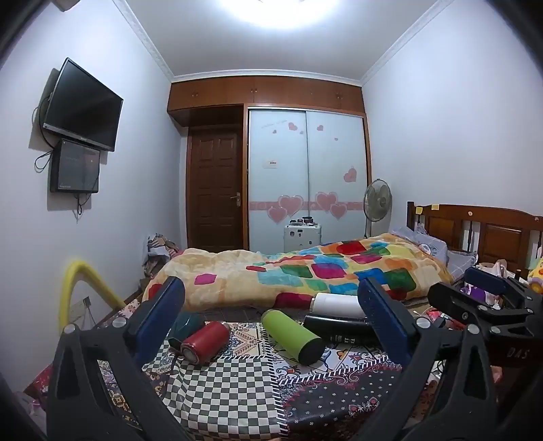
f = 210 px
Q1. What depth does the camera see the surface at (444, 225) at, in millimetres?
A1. 1160 mm

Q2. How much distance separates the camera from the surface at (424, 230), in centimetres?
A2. 139.5 cm

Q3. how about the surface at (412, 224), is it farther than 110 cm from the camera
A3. Yes

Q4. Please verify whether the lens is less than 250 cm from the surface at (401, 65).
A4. Yes

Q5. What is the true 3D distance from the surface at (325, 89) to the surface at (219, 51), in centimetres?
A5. 138.3 cm

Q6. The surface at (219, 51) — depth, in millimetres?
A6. 1683 mm

